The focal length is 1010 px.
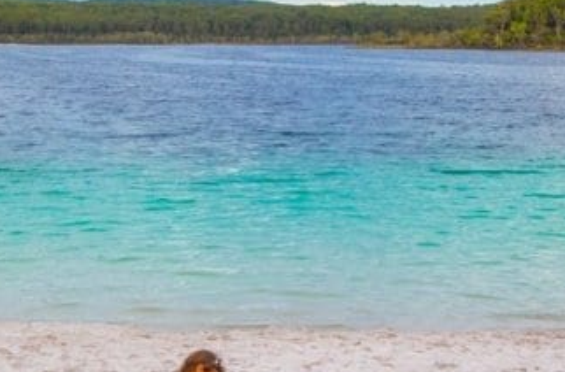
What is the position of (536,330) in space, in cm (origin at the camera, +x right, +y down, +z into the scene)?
(310, 177, 1251)

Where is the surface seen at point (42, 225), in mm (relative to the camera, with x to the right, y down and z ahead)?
(-4607, 759, 19253)

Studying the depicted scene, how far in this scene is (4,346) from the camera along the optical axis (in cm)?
1099

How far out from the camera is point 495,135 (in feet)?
127

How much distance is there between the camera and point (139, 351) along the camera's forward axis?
11004mm

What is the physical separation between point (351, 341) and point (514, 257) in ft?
20.3

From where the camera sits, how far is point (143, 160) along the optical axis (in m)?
30.0

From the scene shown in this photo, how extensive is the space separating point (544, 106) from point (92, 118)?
2459cm

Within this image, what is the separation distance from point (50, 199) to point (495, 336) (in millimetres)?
13170

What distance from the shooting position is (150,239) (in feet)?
59.0

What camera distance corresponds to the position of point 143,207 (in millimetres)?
21475

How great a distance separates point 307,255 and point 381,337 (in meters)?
5.04

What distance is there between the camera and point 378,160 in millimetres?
30933

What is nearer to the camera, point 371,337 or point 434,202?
point 371,337

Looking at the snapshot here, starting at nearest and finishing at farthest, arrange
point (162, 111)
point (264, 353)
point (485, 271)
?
point (264, 353)
point (485, 271)
point (162, 111)

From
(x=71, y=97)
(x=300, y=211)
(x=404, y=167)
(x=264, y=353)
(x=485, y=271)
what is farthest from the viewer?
(x=71, y=97)

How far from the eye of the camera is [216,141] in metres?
35.6

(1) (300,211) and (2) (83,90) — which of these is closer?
(1) (300,211)

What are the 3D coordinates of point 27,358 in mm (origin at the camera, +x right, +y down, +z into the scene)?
(-2676, 1810, 10513)

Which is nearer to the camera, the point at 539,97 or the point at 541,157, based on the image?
the point at 541,157

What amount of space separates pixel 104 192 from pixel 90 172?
3651 millimetres

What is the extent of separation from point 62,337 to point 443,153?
75.1 ft

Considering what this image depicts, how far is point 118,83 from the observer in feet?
243
